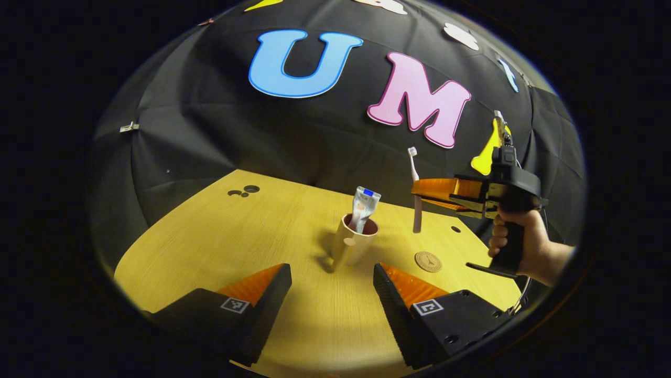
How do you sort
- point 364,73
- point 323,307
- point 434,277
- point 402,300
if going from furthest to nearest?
point 364,73 → point 434,277 → point 323,307 → point 402,300

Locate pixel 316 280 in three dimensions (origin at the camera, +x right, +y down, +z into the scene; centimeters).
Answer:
(-3.2, 17.1, 25.5)

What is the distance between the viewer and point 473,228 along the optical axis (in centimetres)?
72.9

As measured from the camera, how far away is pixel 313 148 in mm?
518

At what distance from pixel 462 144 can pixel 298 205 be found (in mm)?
631

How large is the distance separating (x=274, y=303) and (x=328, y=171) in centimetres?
51.7

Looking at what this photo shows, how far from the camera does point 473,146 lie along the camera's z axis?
1.529ft

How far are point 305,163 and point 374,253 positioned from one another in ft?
1.277

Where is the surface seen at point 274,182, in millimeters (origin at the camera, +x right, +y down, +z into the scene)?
(-214, -43, 571)

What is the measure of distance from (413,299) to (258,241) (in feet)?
1.005

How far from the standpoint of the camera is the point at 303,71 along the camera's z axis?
13.79 inches

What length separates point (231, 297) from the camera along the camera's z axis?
0.218 ft

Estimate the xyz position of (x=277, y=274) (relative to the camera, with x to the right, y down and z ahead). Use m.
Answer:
(-0.046, 0.073, 0.114)

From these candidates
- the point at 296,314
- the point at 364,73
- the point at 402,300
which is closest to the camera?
the point at 402,300

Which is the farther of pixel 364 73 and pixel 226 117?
pixel 226 117

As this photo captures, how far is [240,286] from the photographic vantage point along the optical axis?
0.087 metres

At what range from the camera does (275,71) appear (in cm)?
33.9

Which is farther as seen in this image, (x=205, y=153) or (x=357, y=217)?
(x=205, y=153)

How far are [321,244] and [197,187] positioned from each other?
0.541m

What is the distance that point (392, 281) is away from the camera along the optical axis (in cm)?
10.5

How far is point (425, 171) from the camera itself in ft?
1.803

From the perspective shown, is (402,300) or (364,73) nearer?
(402,300)

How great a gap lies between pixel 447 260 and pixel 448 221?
332mm
